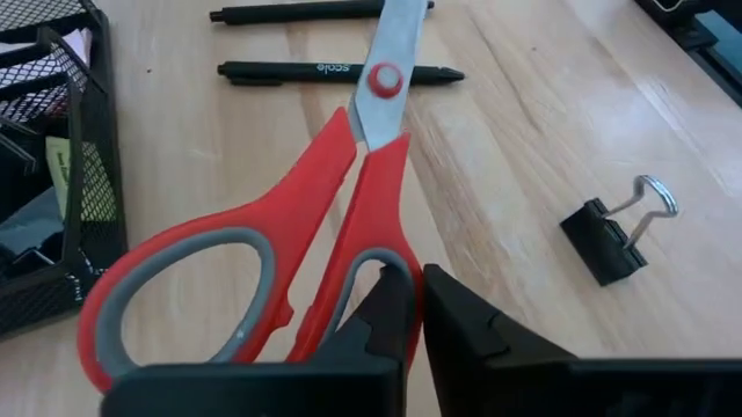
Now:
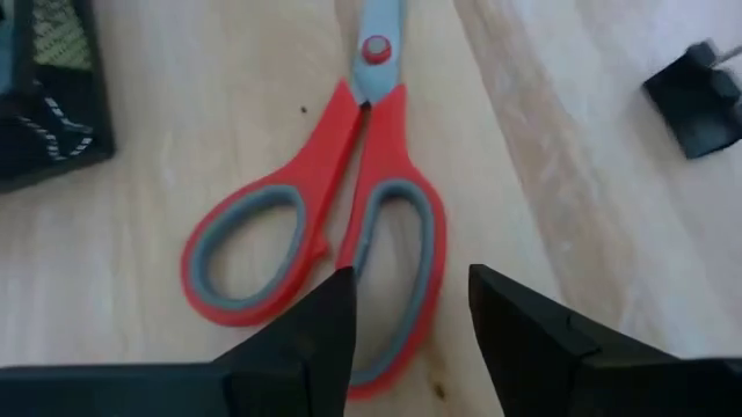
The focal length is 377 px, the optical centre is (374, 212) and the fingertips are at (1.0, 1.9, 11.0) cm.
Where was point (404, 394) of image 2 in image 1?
out of view
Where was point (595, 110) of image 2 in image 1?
[525, 245]
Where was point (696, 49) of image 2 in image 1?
[590, 204]
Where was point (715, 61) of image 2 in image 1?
[606, 214]
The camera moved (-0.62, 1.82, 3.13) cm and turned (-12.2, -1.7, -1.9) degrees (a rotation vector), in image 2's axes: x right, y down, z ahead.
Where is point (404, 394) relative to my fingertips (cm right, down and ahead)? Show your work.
Match in image 1: out of view, so can't triangulate
Depth by eye ≈ 10.8 cm
Right of the camera = (x − centre x) × depth / focal length = (404 − 374) × 10.8 / 377 = 0.9 cm
Down from the camera = (y − centre y) × depth / focal length = (394 − 212) × 10.8 / 377 = 5.2 cm
From the fingertips = (right, down, depth) − fingertips = (0.9, 5.2, 10.8) − (1.0, 1.9, 11.0) = (-0.1, 3.3, -0.2) cm
Between the fingers? no
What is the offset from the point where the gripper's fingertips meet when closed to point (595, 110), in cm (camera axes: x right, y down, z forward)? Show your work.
Match in image 1: (525, 245)
Lens distortion: small
With the camera's turn undone = (525, 245) rotated by (12.2, 1.7, 1.9) degrees = (539, 170)
Shift in y = 170 − 110 = 60 px
Pixels from centre = 170 − 212 = -42 px
Depth = (focal length × move down − pixels from centre × move ahead) / shift = (377 × 1.82 − (-42) × 3.13) / 60 = (686.14 − (-131.46)) / 60 = 817.6 / 60 = 13.6 cm
Right of the camera = (x − centre x) × depth / focal length = (595 − 374) × 13.6 / 377 = 8.0 cm
Down from the camera = (y − centre y) × depth / focal length = (110 − 212) × 13.6 / 377 = -3.7 cm
From the fingertips = (right, down, depth) − fingertips = (8.0, -3.7, 13.6) − (1.0, 1.9, 11.0) = (7.0, -5.6, 2.6) cm
Between the fingers? no
